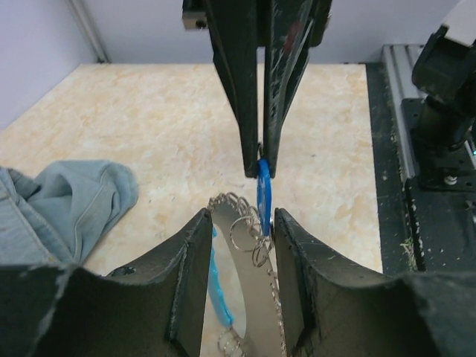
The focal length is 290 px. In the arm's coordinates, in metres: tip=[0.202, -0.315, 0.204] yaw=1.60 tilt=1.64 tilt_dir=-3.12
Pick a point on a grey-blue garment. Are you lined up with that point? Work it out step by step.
Grey-blue garment: at (60, 201)
Where the gripper would land if lowered straight down: (276, 331)
Gap right in the image: about -0.277 m
Gap up in the image: about 0.156 m
Image right, in the arm's axes = (cos(yaw), sin(yaw)) = (cos(1.60), sin(1.60)) = (-0.029, 1.000)
Image up, in the arm's axes = (-sin(yaw), cos(yaw)) = (-1.000, -0.029)
Move = gap right * image right + gap up * image up = -0.277 * (-0.029, 1.000) + 0.156 * (-1.000, -0.029) = (-0.148, -0.282) m
Goal = tip + move = (0.202, -0.315) + (-0.148, -0.282) = (0.054, -0.597) m
Distance to move = sqrt((-0.148)^2 + (-0.282)^2) = 0.318 m
Lined up (within 0.02 m)? 0.318 >= 0.02, so no
